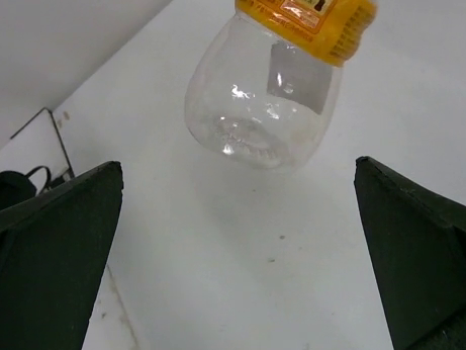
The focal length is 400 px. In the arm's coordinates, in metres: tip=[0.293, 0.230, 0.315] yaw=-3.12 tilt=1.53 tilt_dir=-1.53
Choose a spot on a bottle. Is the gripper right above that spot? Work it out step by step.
Bottle: pixel (265, 83)
Going straight down, the gripper lands at: (381, 314)
Offset right in the picture: about 0.008 m, ignoring height (the point only appears left of the landing spot because of the viewpoint)
Offset up in the picture: about 0.048 m
Picture right, in the arm's axes = (cos(yaw), sin(yaw)) = (cos(-3.12), sin(-3.12)) = (-1.000, -0.022)
Picture up, in the arm's axes = (-sin(yaw), cos(yaw)) = (0.022, -1.000)
Move = offset right * picture right + offset up * picture up = 0.008 * (-1.000, -0.022) + 0.048 * (0.022, -1.000) = (-0.007, -0.048) m
New position = tip + move = (0.293, 0.230) + (-0.007, -0.048) = (0.286, 0.182) m
Distance to move = sqrt((-0.007)^2 + (-0.048)^2) = 0.049 m
Lined up (within 0.02 m)? 0.049 >= 0.02, so no
